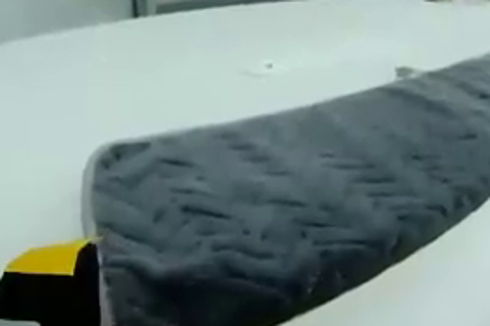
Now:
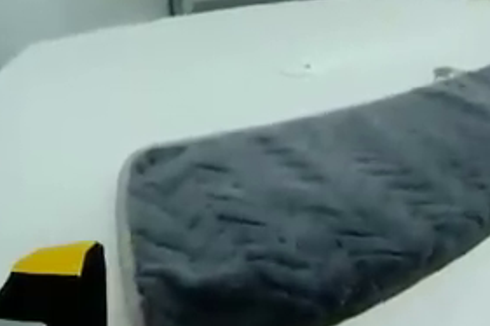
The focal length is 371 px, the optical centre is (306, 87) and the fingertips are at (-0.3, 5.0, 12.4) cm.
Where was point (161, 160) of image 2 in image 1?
[126, 155]
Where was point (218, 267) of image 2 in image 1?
[184, 258]
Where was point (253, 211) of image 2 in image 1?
[217, 204]
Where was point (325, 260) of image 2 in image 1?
[290, 250]
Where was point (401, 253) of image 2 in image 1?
[365, 243]
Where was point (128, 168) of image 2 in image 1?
[93, 164]
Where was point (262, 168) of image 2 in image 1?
[226, 162]
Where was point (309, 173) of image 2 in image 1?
[272, 167]
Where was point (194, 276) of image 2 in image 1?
[160, 267]
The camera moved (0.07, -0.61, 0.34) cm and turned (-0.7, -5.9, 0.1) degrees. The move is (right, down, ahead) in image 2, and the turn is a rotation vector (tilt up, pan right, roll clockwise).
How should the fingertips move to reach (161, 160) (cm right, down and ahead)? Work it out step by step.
In image 1: (126, 155)
Lens distortion: too large to triangulate
Depth by eye ≈ 23.2 cm
Right of the camera ≈ -9.7 cm
Down from the camera ≈ 4.9 cm
Offset = (right, down, depth) - fingertips = (-9.7, 4.9, 23.2) - (-0.3, 5.0, 12.4) = (-9.4, -0.1, 10.8) cm
Between the fingers? no
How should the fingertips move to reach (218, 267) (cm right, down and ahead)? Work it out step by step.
In image 1: (184, 258)
Lens distortion: large, but it has little effect on this depth
Corrected for the turn = (184, 258) rotated by (0.7, 5.9, -0.1) degrees = (226, 248)
Shift in y = 248 - 267 = -19 px
Pixels from centre = 248 - 87 = 161 px
Depth = (focal length · move down - pixels from centre · move ahead) / shift = (371 · (-0.61) - 161 · 0.34) / (-19) = (-226.31 - 54.74) / (-19) = -281.05 / (-19) = 14.8 cm
Right of the camera ≈ -3.9 cm
Down from the camera ≈ 8.0 cm
Offset = (right, down, depth) - fingertips = (-3.9, 8.0, 14.8) - (-0.3, 5.0, 12.4) = (-3.6, 3.0, 2.4) cm
Between the fingers? no
